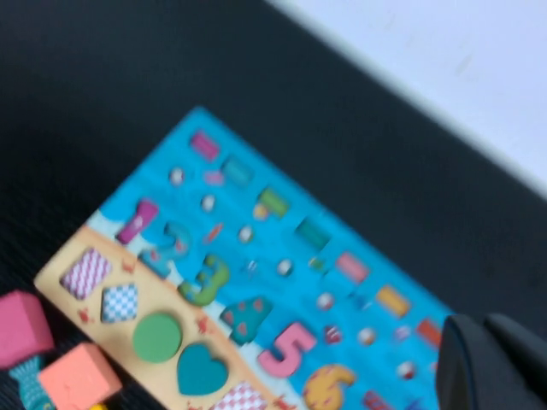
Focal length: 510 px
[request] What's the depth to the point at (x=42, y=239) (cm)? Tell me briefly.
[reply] From the lens, the point at (x=42, y=239) is about 39.9 centimeters away.
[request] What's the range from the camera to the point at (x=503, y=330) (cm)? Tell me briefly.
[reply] In this image, the depth of the point at (x=503, y=330) is roughly 10.3 centimeters.
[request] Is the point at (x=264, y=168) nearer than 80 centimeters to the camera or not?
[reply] yes
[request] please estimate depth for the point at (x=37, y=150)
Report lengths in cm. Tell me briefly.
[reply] The point at (x=37, y=150) sits 41.5 centimeters from the camera.
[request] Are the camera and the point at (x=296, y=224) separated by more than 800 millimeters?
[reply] no
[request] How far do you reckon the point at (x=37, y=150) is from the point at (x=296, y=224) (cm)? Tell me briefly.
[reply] The point at (x=296, y=224) lies at a distance from the point at (x=37, y=150) of about 21.4 centimeters.
